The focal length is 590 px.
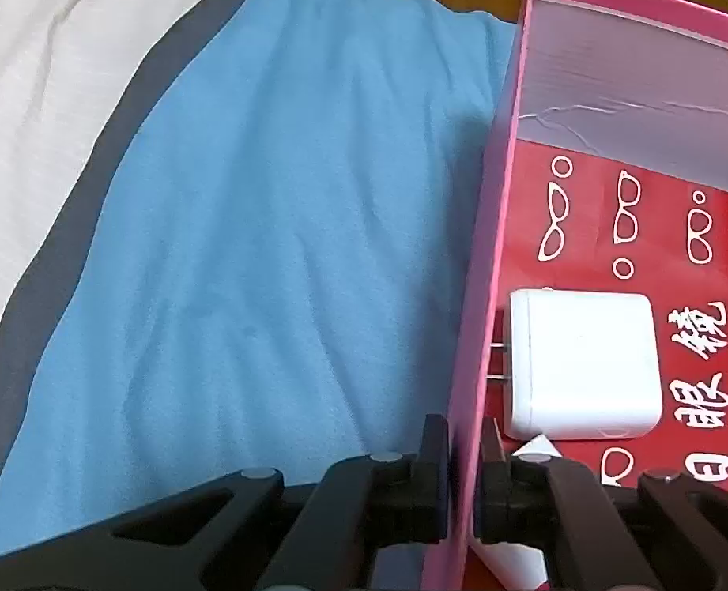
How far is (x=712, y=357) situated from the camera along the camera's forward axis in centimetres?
21.2

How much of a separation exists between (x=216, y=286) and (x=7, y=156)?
152 millimetres

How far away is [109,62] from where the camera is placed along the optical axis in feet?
0.997

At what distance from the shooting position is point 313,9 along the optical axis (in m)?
0.333

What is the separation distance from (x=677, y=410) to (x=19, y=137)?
1.134 ft

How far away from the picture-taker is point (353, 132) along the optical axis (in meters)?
0.279

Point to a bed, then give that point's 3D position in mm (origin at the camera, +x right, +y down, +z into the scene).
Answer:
(52, 136), at (-169, -82, 276)

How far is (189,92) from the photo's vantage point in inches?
11.40

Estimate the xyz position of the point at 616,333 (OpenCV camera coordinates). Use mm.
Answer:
(88, 14, 193)

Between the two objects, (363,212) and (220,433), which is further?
(363,212)

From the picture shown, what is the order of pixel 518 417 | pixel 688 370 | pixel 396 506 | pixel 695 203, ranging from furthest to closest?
pixel 695 203, pixel 688 370, pixel 518 417, pixel 396 506

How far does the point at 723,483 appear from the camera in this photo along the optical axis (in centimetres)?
18.5

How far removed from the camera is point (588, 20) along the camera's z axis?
0.207 metres

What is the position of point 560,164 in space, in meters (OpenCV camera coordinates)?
(0.085, -0.058, 0.244)

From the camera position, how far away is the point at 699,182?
24.2cm

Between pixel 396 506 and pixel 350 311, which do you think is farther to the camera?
pixel 350 311

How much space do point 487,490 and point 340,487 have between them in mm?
25

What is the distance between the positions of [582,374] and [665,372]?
0.176ft
